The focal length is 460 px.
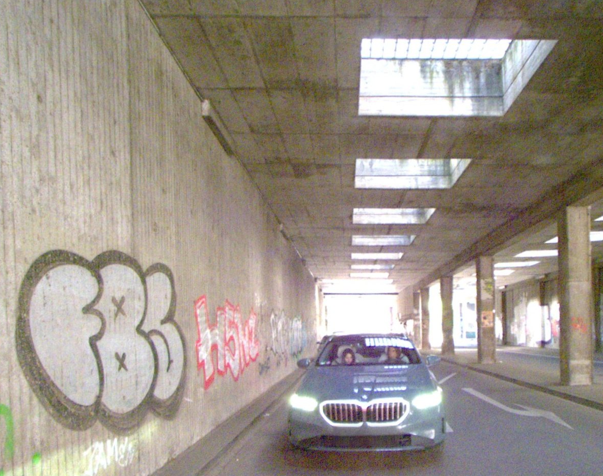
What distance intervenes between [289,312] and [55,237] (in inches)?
513

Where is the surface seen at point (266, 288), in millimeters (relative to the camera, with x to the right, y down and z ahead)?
(-869, 1339, 12156)

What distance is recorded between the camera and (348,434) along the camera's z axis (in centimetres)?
473

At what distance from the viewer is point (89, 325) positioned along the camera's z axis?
3.97 m

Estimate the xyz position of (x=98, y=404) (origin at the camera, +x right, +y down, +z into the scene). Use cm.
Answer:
(-171, 141, 393)

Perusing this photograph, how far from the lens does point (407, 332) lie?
38.5 m

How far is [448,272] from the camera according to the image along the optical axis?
73.9 feet

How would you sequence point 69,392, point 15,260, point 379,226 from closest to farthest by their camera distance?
point 15,260, point 69,392, point 379,226

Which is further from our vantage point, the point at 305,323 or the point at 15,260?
the point at 305,323

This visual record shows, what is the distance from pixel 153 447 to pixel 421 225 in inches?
462

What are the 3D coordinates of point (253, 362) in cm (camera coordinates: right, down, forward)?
(-105, 274, 1008)

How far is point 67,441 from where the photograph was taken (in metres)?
3.46

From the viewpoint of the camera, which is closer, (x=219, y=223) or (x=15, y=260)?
(x=15, y=260)

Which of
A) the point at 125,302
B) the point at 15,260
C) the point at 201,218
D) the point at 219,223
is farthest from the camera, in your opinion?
the point at 219,223

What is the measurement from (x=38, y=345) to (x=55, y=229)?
34.0 inches

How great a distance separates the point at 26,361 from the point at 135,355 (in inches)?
61.2

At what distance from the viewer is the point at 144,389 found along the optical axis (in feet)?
15.6

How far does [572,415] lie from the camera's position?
290 inches

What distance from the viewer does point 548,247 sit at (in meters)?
18.4

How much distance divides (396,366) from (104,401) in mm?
4489

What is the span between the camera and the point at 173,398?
18.0ft

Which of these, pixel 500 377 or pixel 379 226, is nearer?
pixel 500 377

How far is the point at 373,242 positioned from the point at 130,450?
600 inches
